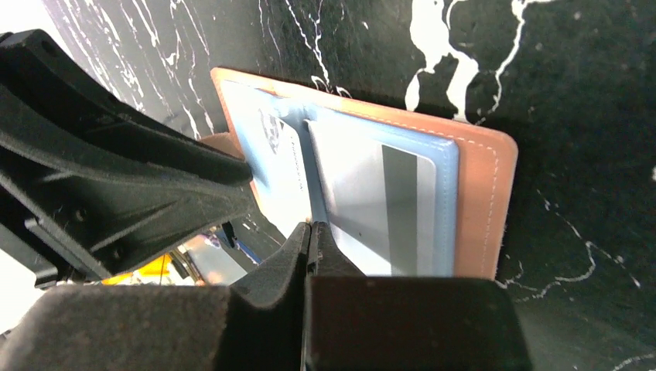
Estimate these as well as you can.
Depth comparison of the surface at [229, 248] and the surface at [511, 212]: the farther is the surface at [229, 248].
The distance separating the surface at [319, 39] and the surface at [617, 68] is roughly 8.3 cm.
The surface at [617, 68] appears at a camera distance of 6.3 cm.
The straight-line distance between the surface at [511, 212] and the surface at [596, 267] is 2.4 cm.
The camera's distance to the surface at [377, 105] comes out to 11.0 cm.
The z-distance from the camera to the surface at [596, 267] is 8.7 cm.
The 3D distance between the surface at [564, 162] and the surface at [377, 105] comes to 5.5 cm.
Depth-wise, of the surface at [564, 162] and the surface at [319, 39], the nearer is the surface at [564, 162].
